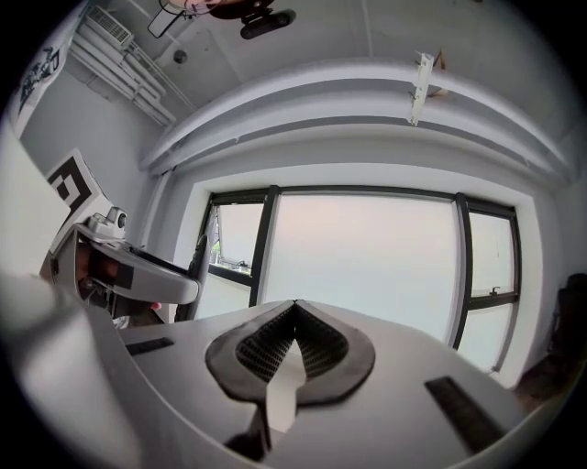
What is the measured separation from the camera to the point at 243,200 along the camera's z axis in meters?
1.374

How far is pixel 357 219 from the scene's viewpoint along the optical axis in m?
1.030

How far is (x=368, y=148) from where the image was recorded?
0.768 m

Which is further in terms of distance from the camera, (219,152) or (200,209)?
(200,209)

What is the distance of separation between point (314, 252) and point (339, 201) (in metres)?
0.478

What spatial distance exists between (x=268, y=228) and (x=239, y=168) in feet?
1.954

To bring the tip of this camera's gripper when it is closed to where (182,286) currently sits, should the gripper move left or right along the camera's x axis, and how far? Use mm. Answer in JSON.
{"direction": "left", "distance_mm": 93}

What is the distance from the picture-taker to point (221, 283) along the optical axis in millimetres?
1274

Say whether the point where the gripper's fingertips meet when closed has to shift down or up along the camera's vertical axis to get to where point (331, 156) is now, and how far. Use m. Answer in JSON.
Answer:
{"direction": "up", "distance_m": 0.569}

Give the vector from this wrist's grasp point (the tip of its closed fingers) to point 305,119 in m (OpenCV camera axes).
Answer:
(0.074, -0.769, 0.619)

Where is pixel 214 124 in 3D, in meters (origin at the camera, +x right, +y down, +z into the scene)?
(-0.654, -0.882, 0.849)

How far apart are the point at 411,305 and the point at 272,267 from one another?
1.131 metres

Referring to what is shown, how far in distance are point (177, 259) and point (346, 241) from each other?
1664 millimetres

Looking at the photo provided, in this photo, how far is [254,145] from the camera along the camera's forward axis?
3.484ft

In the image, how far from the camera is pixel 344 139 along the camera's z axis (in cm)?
83.9

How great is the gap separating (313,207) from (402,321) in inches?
44.95

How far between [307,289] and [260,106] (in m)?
1.353

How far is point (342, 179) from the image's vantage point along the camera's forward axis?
0.986 metres

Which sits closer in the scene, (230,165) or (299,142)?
(299,142)

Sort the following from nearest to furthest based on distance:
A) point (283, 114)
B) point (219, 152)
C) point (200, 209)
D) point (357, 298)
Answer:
point (283, 114)
point (357, 298)
point (219, 152)
point (200, 209)

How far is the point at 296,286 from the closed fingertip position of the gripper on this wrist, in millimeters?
1029

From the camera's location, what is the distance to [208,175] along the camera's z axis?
1.258 metres

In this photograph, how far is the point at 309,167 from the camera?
2.963 ft

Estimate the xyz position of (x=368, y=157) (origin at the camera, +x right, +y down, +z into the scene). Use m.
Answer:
(0.464, -0.484, 0.756)

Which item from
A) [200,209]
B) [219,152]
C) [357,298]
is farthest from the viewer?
[200,209]

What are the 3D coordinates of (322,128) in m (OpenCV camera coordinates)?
(0.189, -0.729, 0.821)

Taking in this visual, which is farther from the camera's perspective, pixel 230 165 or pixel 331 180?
pixel 230 165
